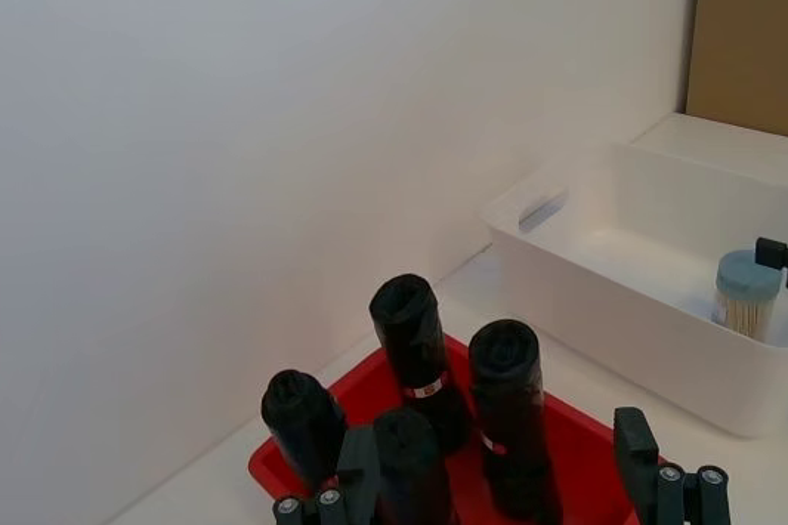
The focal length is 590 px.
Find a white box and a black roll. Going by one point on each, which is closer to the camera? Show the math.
White box: pixel (611, 238), depth ≈ 65.7 cm
Black roll: pixel (503, 348), depth ≈ 33.7 cm
Depths: 33.7 < 65.7
Closer: black roll
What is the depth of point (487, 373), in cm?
32.1
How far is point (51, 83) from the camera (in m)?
0.33
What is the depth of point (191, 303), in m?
0.44
